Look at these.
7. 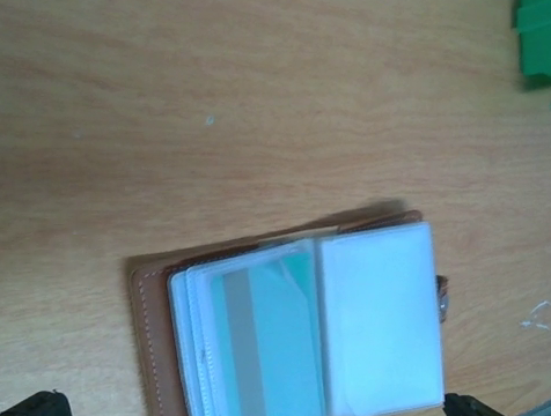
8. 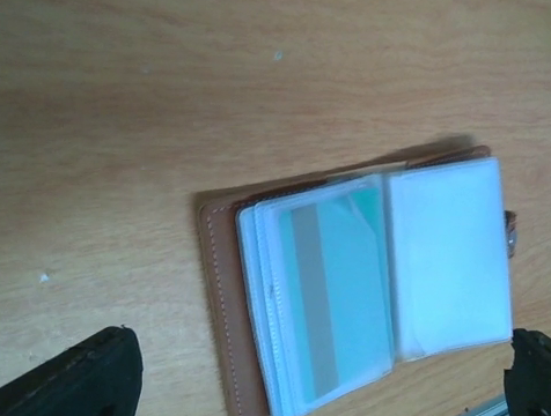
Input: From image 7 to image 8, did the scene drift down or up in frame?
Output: up
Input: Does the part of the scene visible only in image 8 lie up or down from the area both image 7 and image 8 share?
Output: down
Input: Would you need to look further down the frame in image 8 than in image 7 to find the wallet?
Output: no
